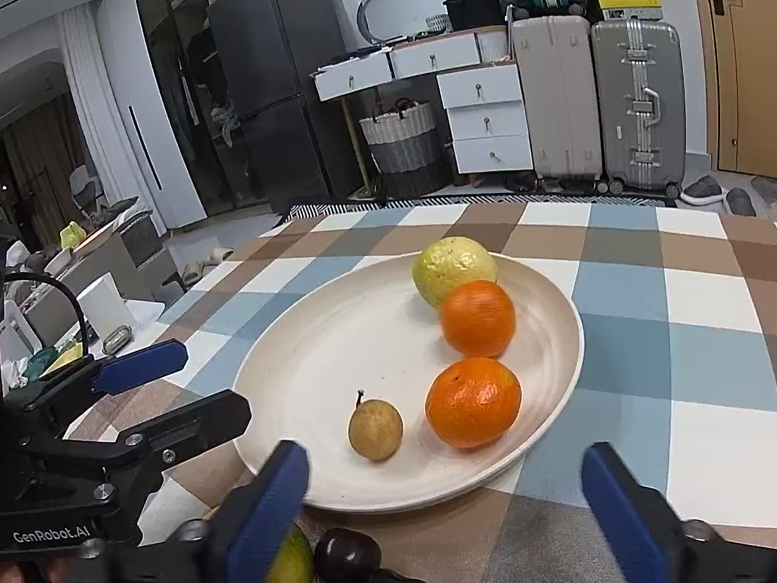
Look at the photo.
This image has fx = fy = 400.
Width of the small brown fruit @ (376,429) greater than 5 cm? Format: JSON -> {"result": false}
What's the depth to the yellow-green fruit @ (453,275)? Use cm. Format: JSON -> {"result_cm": 23.2}
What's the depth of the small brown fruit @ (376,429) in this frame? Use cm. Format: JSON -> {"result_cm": 17.4}
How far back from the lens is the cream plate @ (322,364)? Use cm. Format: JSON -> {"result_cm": 24.7}
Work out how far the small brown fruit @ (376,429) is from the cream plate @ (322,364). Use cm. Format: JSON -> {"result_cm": 9.1}
